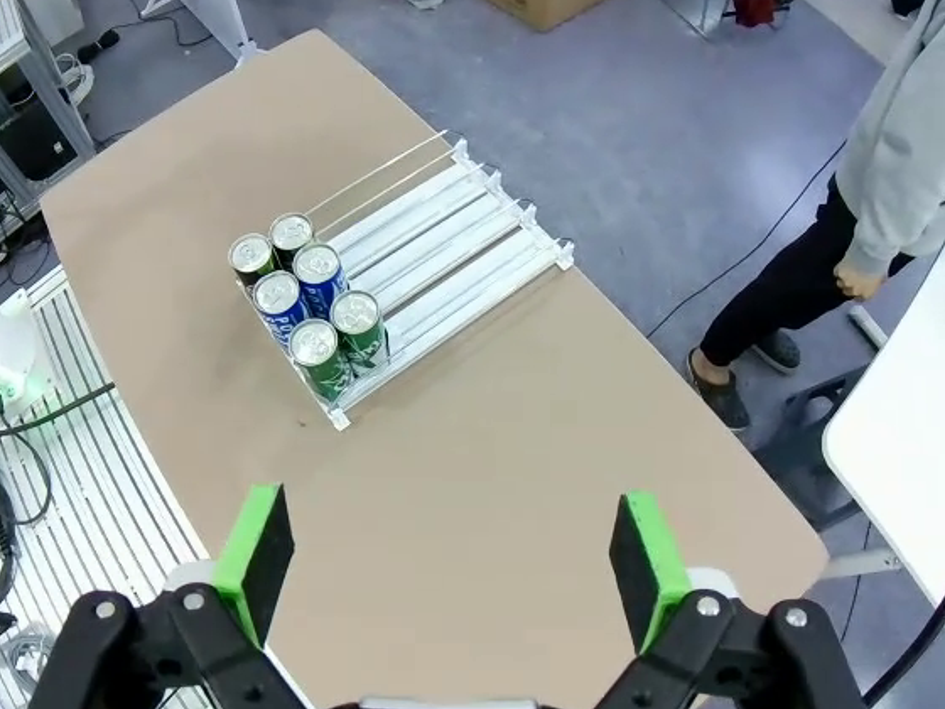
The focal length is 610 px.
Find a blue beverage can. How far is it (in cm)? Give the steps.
Location: (316, 267)
Edge pixels: (302, 288), (343, 272)
Span in pixels = √((343 − 302)² + (288 − 272)²) = 44 px
True span ≈ 4.8 cm
Depth = focal length × true span ÷ span in pixels = 610 × 4.8 ÷ 44 = 66.5 cm
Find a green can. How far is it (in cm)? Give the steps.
Location: (316, 353)
Edge pixels: (303, 372), (338, 349)
Span in pixels = √((338 − 303)² + (372 − 349)²) = 42 px
True span ≈ 4.4 cm
Depth = focal length × true span ÷ span in pixels = 610 × 4.4 ÷ 42 = 63.9 cm
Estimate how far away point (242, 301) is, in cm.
78.9
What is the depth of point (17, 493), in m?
0.807
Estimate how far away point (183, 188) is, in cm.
87.2
